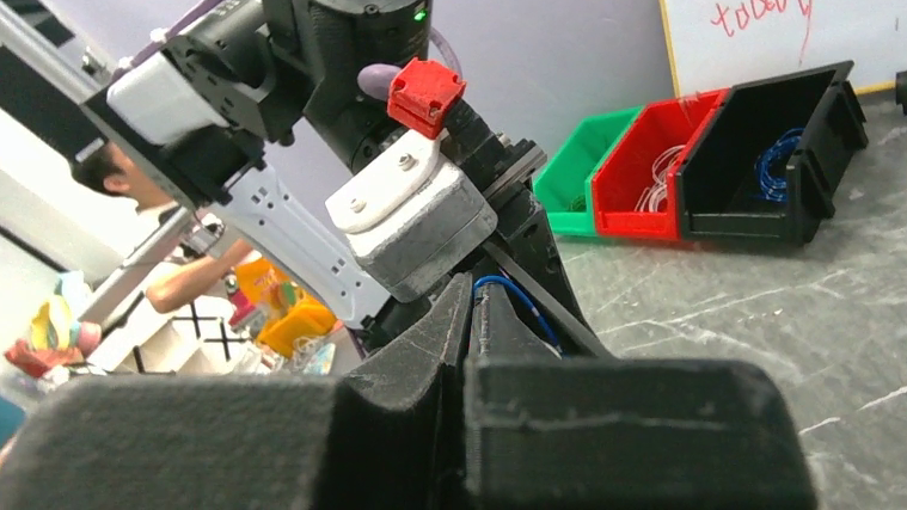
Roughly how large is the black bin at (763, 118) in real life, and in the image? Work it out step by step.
True size ≈ 17.7 cm
Opposite edges: (675, 185), (866, 143)
Size in the image = √((866 - 675)² + (185 - 143)²) = 196 px
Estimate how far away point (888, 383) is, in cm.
33.2
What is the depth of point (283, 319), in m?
1.03
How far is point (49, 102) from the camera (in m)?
0.82
